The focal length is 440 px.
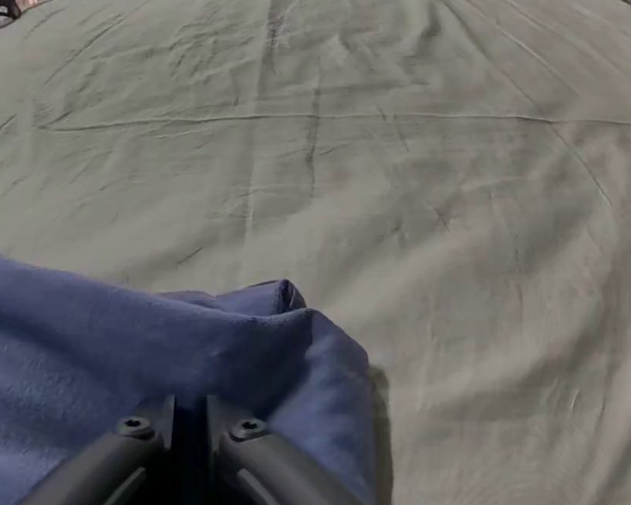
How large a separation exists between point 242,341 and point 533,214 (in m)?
0.162

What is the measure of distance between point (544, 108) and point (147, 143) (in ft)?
0.916

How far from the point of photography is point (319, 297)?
168 mm

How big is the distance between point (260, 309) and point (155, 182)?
11.7 cm

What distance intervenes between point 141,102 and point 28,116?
101 mm

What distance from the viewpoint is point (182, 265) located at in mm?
177

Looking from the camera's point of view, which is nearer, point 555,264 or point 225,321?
point 225,321

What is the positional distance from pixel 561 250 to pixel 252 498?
0.177 m

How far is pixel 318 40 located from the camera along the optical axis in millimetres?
383

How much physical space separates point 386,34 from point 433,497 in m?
0.395

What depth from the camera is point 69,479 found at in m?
0.062

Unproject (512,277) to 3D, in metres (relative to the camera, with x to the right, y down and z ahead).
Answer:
(0.084, 0.011, 0.178)

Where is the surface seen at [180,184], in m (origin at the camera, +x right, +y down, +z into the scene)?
(-0.069, -0.035, 0.218)

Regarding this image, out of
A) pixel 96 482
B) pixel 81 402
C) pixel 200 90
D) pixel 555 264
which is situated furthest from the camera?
pixel 200 90

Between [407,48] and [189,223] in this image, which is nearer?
[189,223]

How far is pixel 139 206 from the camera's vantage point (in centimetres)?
20.4

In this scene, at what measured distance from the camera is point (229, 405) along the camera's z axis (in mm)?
100

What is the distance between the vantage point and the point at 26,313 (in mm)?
118

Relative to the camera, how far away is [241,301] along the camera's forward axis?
14.5cm

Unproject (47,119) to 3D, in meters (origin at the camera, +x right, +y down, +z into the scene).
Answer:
(-0.201, -0.103, 0.280)

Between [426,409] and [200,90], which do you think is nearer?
[426,409]

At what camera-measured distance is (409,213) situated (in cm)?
20.5

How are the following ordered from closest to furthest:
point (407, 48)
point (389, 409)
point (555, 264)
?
point (389, 409)
point (555, 264)
point (407, 48)
